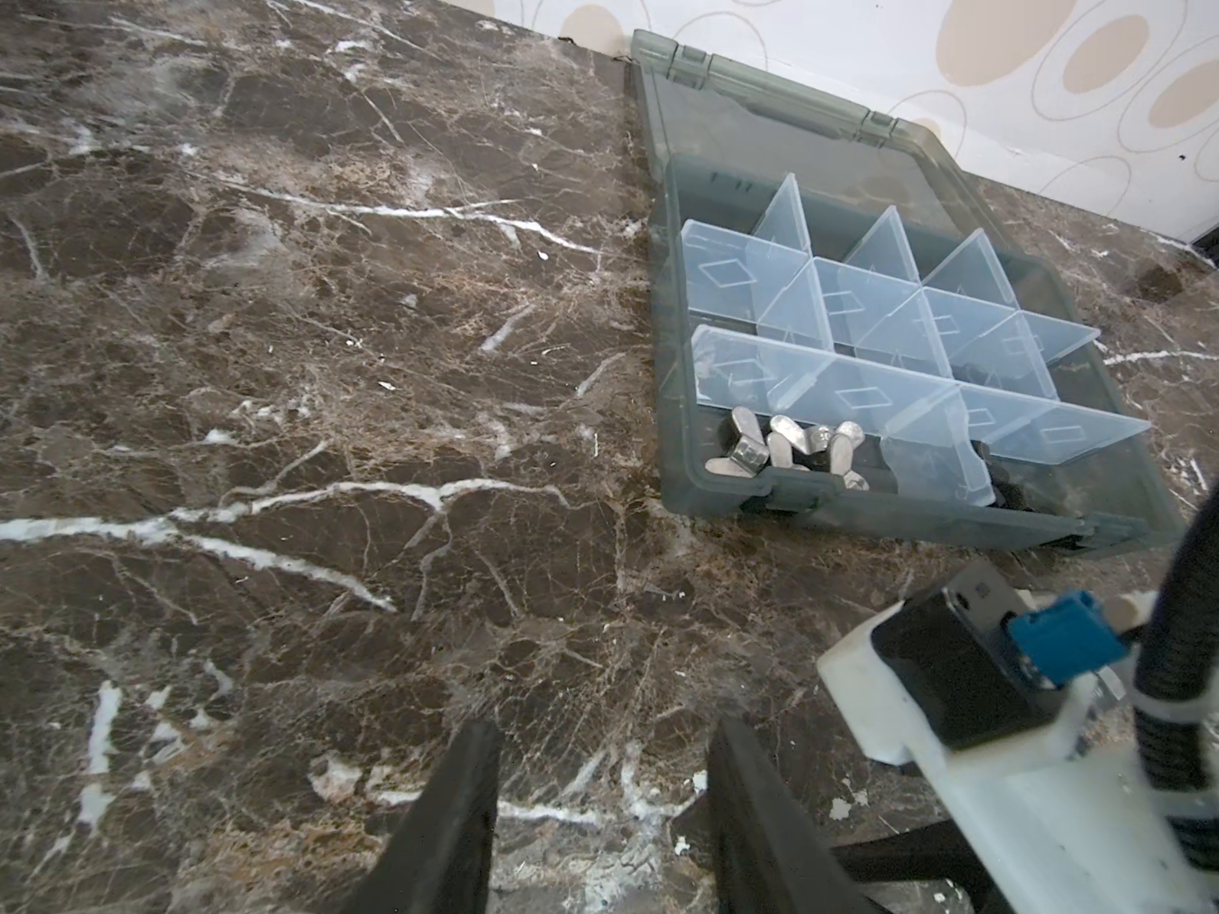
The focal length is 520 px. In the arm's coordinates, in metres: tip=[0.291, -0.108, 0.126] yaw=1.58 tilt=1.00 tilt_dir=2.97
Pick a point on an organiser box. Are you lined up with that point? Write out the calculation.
Organiser box: at (906, 522)
Going straight down, the gripper lands at: (514, 755)
Gap right in the image ≈ 0.182 m
Gap up in the image ≈ 0.096 m
Image right, in the arm's axes = (cos(yaw), sin(yaw)) = (cos(1.58), sin(1.58)) = (-0.009, 1.000)
Image up, in the arm's axes = (-sin(yaw), cos(yaw)) = (-1.000, -0.009)
Move = gap right × image right + gap up × image up = 0.182 × (-0.009, 1.000) + 0.096 × (-1.000, -0.009) = (-0.098, 0.181) m
Goal = tip + move = (0.291, -0.108) + (-0.098, 0.181) = (0.193, 0.073) m
Distance to move = √((-0.098)² + 0.181²) = 0.206 m
Lined up (within 0.02 m)? 0.206 ≥ 0.02, so no
